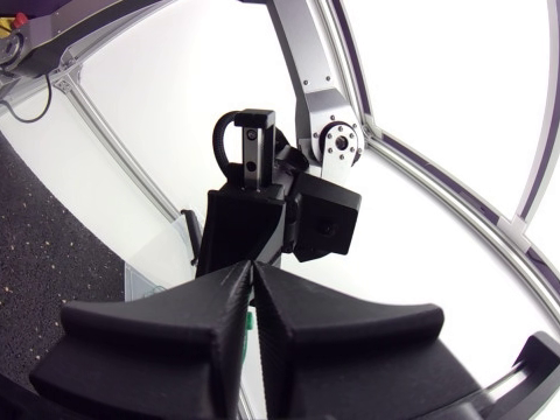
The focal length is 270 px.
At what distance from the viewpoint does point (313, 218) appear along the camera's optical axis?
194 millimetres

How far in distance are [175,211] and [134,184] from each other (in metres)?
0.18

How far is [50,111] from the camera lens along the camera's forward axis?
38.5 centimetres

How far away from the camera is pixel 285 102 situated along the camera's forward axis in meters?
0.80

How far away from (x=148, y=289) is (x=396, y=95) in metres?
0.84

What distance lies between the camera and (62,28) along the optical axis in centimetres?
16.0

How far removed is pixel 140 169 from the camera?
710 mm

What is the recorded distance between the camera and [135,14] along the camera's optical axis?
1.437 feet

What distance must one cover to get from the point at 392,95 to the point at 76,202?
87.5 centimetres

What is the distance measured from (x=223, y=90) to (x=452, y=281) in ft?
2.65

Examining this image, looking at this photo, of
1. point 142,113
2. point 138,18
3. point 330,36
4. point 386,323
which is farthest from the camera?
point 330,36

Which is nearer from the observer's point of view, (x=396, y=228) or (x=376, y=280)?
(x=376, y=280)

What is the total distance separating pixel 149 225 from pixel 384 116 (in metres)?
0.82

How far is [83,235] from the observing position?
13.81 inches

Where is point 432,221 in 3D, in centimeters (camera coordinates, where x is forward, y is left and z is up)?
(66.9, -43.6, -3.6)

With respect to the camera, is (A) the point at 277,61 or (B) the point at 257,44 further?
(A) the point at 277,61

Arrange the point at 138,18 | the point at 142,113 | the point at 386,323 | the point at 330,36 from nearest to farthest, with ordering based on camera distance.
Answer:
the point at 386,323
the point at 138,18
the point at 142,113
the point at 330,36

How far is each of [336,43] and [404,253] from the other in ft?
2.13

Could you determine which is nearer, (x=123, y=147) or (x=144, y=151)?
(x=123, y=147)

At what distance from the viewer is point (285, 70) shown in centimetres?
73.4

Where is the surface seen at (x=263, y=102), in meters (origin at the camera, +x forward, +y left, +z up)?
(0.773, 0.048, 0.334)

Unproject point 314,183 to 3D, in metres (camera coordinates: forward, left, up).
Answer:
(0.202, -0.027, 0.020)

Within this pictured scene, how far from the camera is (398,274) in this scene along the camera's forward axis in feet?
2.02
